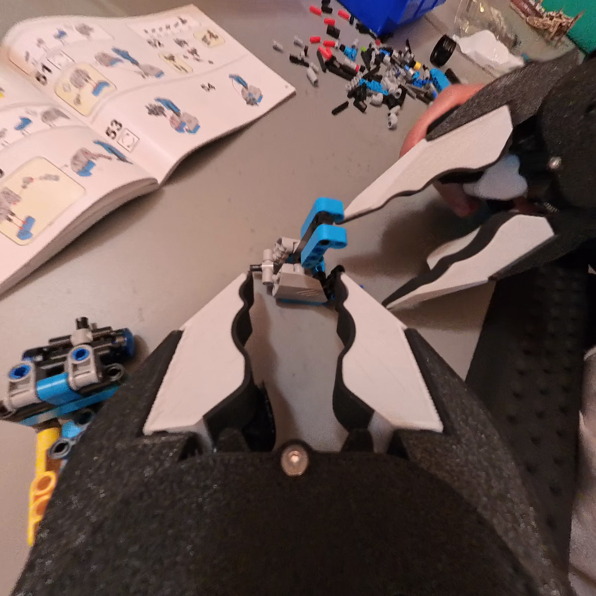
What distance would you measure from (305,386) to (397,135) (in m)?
0.303

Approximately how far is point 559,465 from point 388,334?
217 mm

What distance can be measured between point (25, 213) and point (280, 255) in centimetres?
13.5

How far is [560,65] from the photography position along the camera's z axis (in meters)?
0.122

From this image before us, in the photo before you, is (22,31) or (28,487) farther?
(22,31)

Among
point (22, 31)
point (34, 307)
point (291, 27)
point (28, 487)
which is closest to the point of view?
point (28, 487)

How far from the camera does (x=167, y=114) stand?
180 millimetres

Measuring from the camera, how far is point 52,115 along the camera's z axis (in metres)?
0.147

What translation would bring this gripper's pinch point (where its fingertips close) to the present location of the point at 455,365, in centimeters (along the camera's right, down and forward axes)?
(13.2, 7.1, 5.7)

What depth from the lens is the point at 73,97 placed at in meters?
0.164

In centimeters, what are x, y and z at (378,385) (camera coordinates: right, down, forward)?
(2.3, 2.5, 7.2)

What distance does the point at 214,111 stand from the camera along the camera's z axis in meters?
0.203

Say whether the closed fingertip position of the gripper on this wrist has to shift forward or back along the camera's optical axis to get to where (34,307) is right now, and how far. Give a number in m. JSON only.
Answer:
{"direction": "back", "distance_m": 0.024}

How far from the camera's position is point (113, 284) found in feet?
0.475

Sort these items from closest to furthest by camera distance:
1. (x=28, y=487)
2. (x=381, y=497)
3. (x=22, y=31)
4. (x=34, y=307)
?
1. (x=381, y=497)
2. (x=28, y=487)
3. (x=34, y=307)
4. (x=22, y=31)

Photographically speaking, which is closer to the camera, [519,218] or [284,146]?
[519,218]

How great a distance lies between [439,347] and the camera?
0.692 ft

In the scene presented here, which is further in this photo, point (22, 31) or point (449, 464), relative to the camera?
point (22, 31)

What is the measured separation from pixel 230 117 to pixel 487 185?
0.201 metres

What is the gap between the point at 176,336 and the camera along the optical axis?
8.9 cm

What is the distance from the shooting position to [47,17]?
0.556ft

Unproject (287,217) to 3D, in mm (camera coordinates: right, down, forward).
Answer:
(-8, -66, 203)

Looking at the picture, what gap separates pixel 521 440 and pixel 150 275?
0.280 metres

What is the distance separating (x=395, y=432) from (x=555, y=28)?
1219 mm

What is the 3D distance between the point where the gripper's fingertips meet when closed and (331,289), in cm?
3.0

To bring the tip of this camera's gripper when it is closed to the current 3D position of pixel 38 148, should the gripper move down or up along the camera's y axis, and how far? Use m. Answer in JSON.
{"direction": "up", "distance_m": 0.067}

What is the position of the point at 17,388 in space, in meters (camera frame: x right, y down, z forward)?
(-0.098, 0.032, 0.088)
